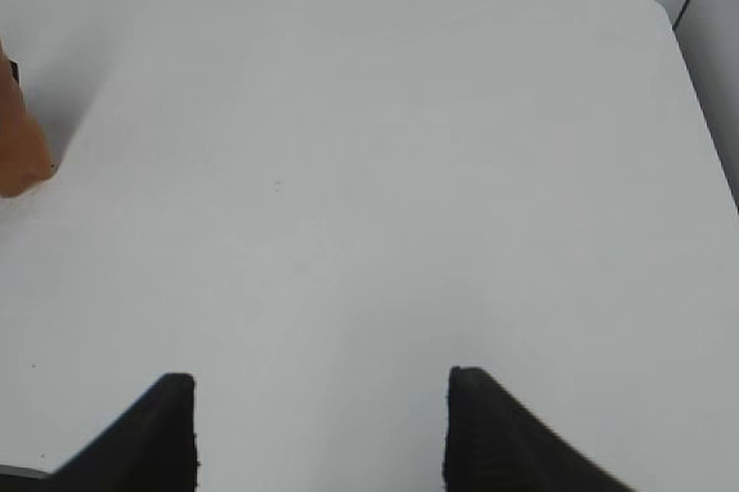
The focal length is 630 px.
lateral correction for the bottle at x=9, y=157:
Left.
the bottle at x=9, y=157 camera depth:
441 millimeters.
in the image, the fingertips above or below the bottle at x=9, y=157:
Below.
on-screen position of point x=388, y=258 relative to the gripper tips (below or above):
Above.
